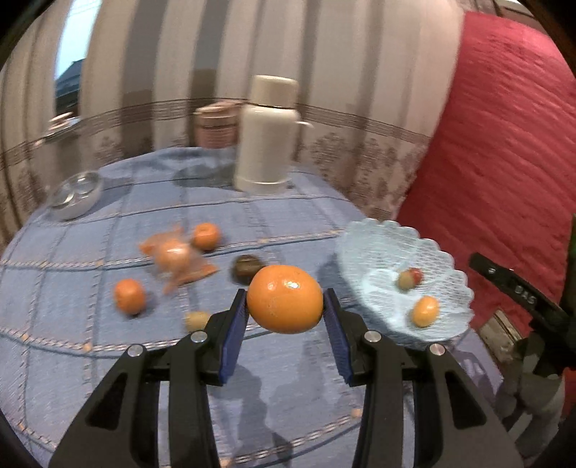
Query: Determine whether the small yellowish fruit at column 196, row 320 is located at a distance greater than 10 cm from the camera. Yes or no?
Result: Yes.
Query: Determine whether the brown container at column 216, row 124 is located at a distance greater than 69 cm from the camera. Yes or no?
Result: No.
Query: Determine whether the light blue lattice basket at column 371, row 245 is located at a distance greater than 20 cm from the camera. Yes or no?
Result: Yes.
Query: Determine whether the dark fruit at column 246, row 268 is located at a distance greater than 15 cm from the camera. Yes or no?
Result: Yes.
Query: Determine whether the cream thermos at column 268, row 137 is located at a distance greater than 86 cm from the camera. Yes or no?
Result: No.
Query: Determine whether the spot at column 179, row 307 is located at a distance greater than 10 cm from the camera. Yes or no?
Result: Yes.
